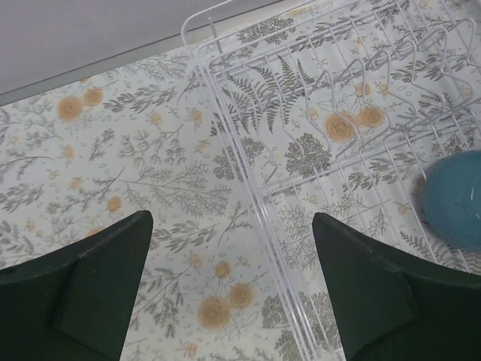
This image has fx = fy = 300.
If you guide a person sharing the camera's view toward the blue bowl at pixel (x=453, y=184) by clock directions, with 12 straight ahead, is it closer to 9 o'clock or 3 o'clock?
A: 3 o'clock B: 9 o'clock
A
Hit the blue bowl at pixel (x=453, y=184) sideways toward the nearest side edge of the frame. Which way is that, right or left?
A: right B: left
A
